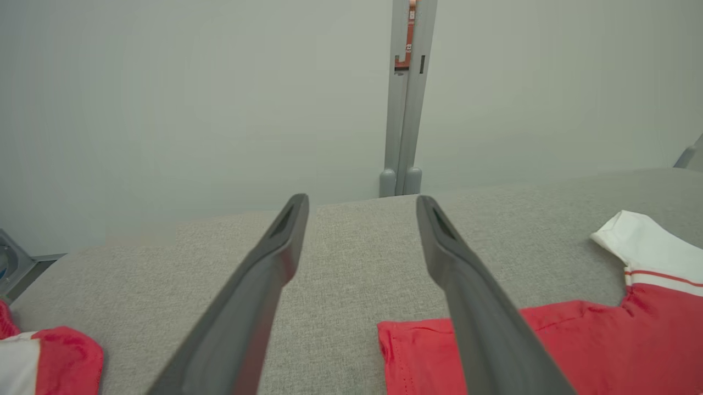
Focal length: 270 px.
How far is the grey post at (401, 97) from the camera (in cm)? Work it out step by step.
True span ≈ 7.8 cm
Edges: (387, 97), (423, 99)
Apparent span = √((423 − 387)² + (99 − 97)²) = 36 px
Depth = focal length × true span ÷ apparent span = 270 × 7.8 ÷ 36 = 58.5 cm
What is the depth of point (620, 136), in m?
0.716
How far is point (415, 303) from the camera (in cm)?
23.8
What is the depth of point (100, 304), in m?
0.251
